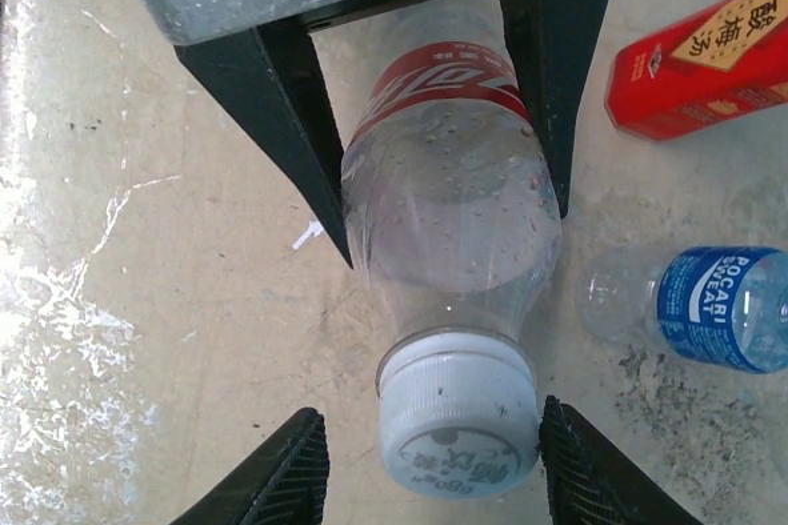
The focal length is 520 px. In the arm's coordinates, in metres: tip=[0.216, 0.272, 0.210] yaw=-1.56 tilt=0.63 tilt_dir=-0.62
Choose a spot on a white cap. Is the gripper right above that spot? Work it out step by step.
White cap: pixel (458, 437)
Spot straight below the gripper: (435, 433)
Offset right in the picture ≈ 0.002 m
Offset up in the picture ≈ 0.000 m
Picture right, in the arm's axes = (cos(yaw), sin(yaw)) = (cos(-1.56), sin(-1.56)) = (0.011, -1.000)
Picture up, in the arm's axes = (-sin(yaw), cos(yaw)) = (1.000, 0.011)
Move = offset right × picture right + offset up × picture up = 0.002 × (0.011, -1.000) + 0.000 × (1.000, 0.011) = (0.000, -0.002) m
Goal = tip + move = (0.216, 0.272) + (0.000, -0.002) = (0.216, 0.270) m
Distance to move = √(0.000² + (-0.002)²) = 0.002 m
Lined up (within 0.02 m)? 0.002 < 0.02, so yes
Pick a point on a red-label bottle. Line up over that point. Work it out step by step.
Red-label bottle: pixel (447, 152)
Spot straight below the gripper: (435, 433)
Offset right in the picture ≈ 0.016 m
Offset up in the picture ≈ 0.059 m
Picture right, in the arm's axes = (cos(yaw), sin(yaw)) = (cos(-1.56), sin(-1.56)) = (0.011, -1.000)
Picture up, in the arm's axes = (-sin(yaw), cos(yaw)) = (1.000, 0.011)
Move = offset right × picture right + offset up × picture up = 0.016 × (0.011, -1.000) + 0.059 × (1.000, 0.011) = (0.059, -0.015) m
Goal = tip + move = (0.216, 0.272) + (0.059, -0.015) = (0.275, 0.257) m
Distance to move = √(0.059² + (-0.015)²) = 0.061 m
Lined up before the move (within 0.02 m)? 0.061 ≥ 0.02, so no
